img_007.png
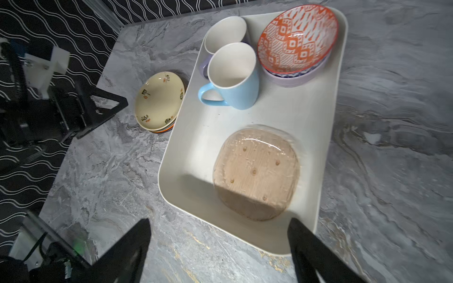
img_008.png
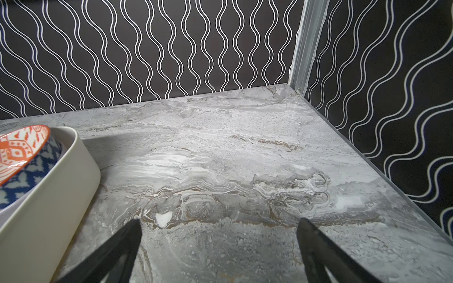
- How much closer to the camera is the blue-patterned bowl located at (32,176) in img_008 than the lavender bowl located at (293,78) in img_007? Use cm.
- 10 cm.
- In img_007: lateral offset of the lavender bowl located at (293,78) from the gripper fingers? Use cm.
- 13 cm to the right.
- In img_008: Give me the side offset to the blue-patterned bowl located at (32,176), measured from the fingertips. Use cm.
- 19 cm to the left.
